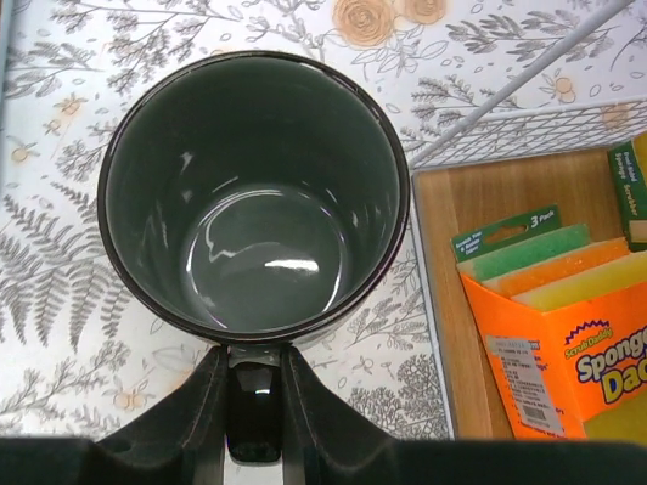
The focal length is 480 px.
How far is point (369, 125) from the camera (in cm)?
14.2
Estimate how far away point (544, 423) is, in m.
0.24
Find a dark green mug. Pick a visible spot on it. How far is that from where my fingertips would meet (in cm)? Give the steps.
Where the fingertips would meet: pixel (255, 358), depth ≈ 14.9 cm
Dark green mug: pixel (254, 187), depth ≈ 18.6 cm
Forward = object depth - fingertip depth = 18.6 - 14.9 = 3.7 cm
Right of the fingertips ≈ 0.0 cm
Down from the fingertips ≈ -6.2 cm
Total distance = √(forward² + right² + down²) = √(3.7² + 0.0² + (-6.2)²) = 7.2 cm
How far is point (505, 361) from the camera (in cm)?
26.0
